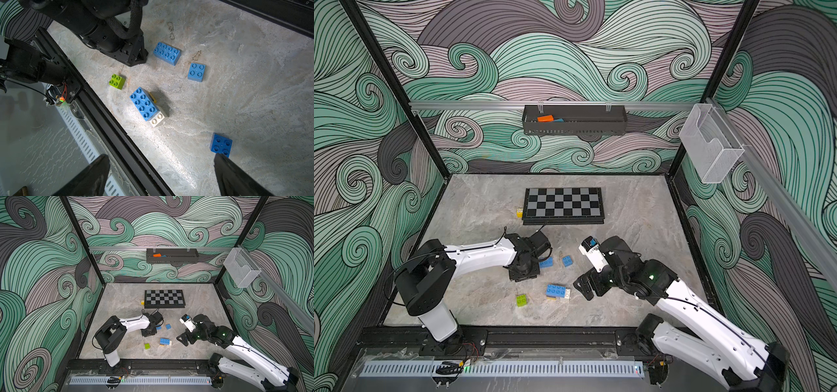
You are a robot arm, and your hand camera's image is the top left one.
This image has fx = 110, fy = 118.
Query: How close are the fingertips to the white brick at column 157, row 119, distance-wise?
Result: Roughly 0.135 m
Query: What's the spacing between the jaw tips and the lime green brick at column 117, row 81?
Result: Roughly 0.243 m
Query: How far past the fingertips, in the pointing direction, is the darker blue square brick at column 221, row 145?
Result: Roughly 0.087 m
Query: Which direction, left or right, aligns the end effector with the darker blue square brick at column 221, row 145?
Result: Right
